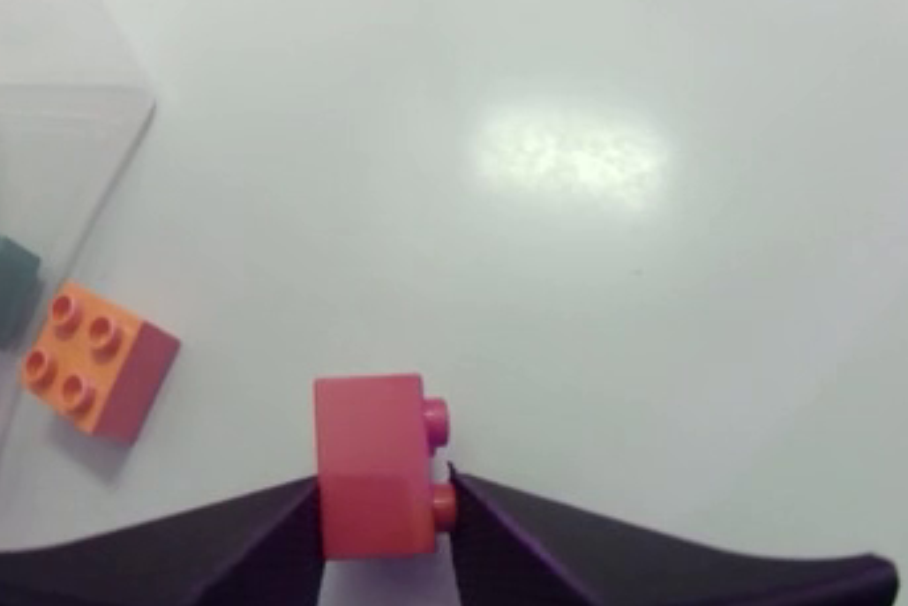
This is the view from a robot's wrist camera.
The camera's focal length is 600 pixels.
Question: Which direction should the orange brick at (99, 358) be nudged, left or right, to bring it sideways toward the red brick at (371, 459) in the picture?
Answer: right

Question: A box must be placed so both the orange brick at (99, 358) and the red brick at (371, 459) are to its right in the image. Which one should it sit just beside, the red brick at (371, 459) or the orange brick at (99, 358)?
Answer: the orange brick

